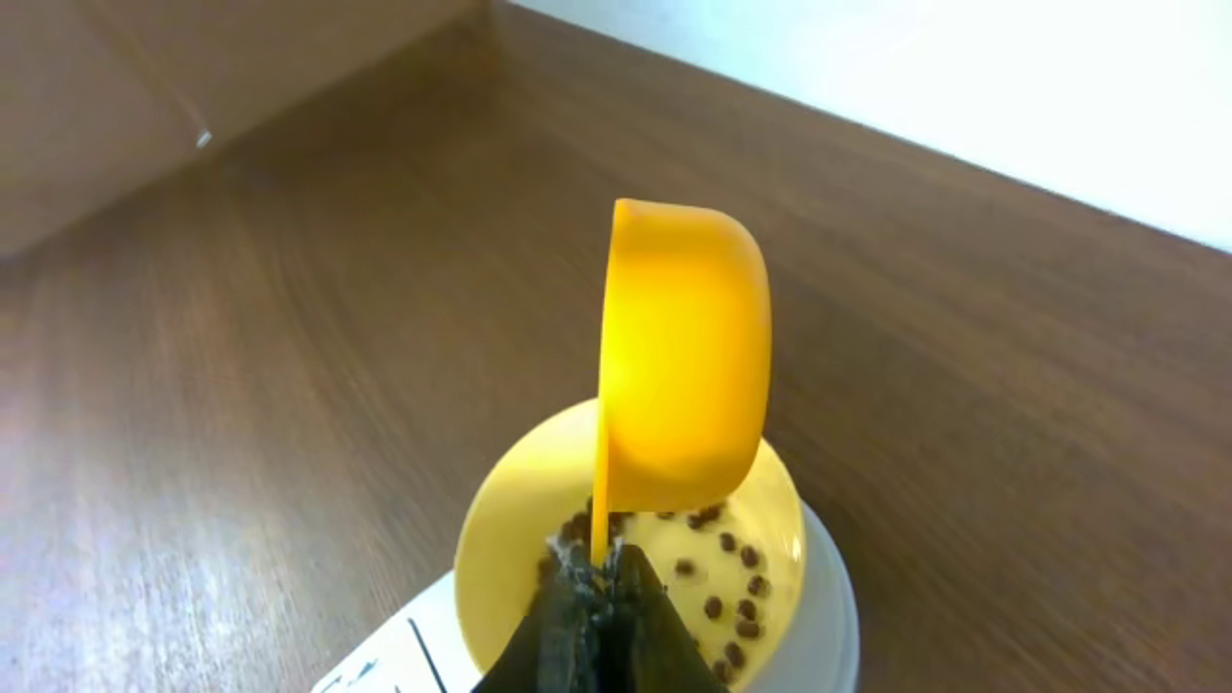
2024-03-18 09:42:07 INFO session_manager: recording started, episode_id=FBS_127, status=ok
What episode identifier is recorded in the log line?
The episode identifier recorded in the log line is FBS_127.
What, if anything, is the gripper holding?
An orange-yellow plastic scoop
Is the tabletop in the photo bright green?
No, the tabletop is brown.
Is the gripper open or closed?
The gripper appears to be closed.
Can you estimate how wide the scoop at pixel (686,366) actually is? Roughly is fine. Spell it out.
One inch.
